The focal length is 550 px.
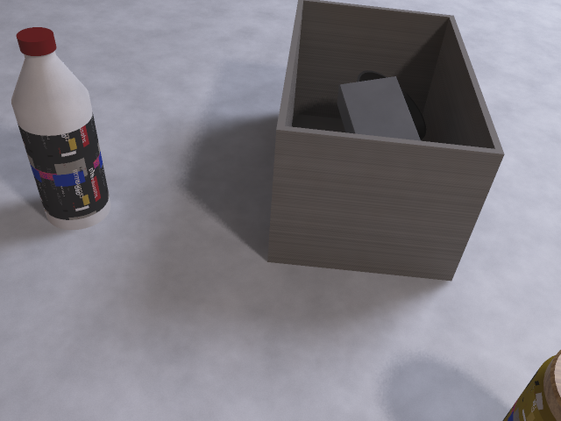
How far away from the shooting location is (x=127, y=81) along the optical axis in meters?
0.84

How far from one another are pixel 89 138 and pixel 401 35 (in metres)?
0.41

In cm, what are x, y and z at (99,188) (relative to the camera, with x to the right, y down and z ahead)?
(-19.3, -2.4, 59.3)

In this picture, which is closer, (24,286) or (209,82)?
(24,286)

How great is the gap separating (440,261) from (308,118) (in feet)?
1.06

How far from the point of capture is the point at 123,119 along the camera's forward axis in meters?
0.77

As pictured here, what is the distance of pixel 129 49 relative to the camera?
917mm

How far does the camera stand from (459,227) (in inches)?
20.82

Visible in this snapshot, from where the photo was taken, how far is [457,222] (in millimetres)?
525

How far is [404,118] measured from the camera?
1.830ft

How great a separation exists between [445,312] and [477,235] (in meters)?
0.13

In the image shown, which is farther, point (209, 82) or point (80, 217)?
point (209, 82)

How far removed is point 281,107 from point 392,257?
7.69 inches

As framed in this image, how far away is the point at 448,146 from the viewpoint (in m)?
0.47

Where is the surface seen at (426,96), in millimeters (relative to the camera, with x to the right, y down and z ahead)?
(206, -160, 762)

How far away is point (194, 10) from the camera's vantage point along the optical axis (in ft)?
3.45

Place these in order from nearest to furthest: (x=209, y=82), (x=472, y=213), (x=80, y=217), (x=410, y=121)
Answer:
(x=472, y=213) → (x=410, y=121) → (x=80, y=217) → (x=209, y=82)

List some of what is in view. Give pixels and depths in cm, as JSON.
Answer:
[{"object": "bottle", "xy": [59, 135], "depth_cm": 52.4}]
